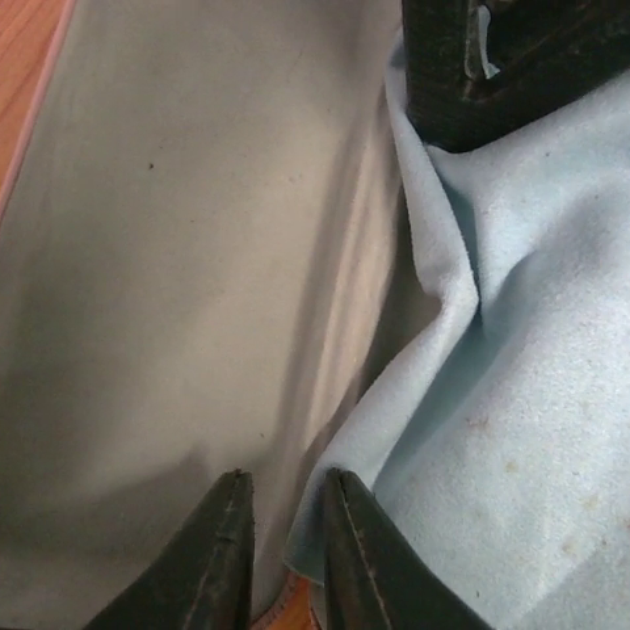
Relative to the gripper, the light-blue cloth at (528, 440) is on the right.
